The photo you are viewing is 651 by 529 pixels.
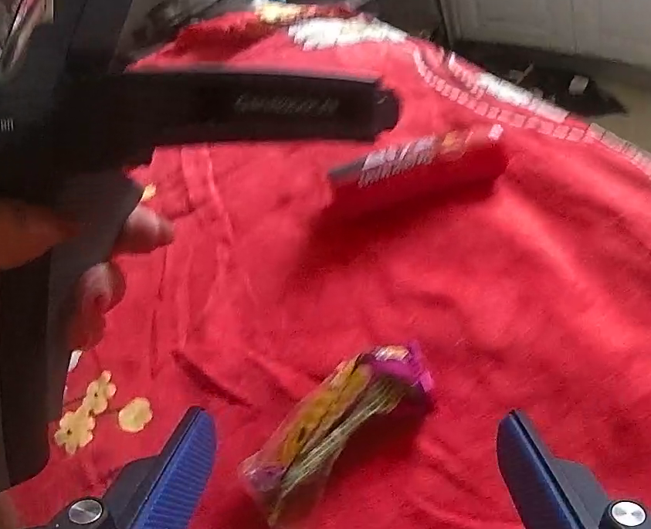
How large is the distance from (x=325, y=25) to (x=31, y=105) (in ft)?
1.55

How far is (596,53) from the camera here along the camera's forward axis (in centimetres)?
117.7

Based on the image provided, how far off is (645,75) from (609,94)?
143 millimetres

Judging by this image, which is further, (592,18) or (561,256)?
(592,18)

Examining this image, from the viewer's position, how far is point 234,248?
259 millimetres

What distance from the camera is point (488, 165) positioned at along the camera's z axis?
0.23 metres

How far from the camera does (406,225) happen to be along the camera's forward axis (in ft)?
0.74

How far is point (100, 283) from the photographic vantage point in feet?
0.43

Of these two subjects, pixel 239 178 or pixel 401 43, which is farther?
pixel 401 43

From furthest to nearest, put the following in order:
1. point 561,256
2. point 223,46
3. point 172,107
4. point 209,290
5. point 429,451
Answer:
point 223,46 → point 209,290 → point 561,256 → point 429,451 → point 172,107

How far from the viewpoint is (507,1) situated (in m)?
1.25

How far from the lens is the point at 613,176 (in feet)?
0.70

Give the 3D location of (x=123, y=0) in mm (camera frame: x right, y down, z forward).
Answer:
(-51, -66, 98)

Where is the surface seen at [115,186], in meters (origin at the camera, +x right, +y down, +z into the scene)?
(-0.053, -0.020, 0.110)

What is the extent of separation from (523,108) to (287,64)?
0.23 m

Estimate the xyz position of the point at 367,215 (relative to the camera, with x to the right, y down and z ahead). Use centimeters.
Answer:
(2.1, -2.5, 24.1)

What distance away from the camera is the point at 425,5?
1.41 meters

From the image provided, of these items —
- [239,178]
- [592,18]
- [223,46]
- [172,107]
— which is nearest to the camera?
[172,107]

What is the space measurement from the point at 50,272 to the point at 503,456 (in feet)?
0.43

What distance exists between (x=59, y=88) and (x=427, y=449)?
6.03 inches

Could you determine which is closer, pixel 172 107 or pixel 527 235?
pixel 172 107

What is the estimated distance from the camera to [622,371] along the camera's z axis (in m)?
0.14

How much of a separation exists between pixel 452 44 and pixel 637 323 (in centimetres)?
159.1
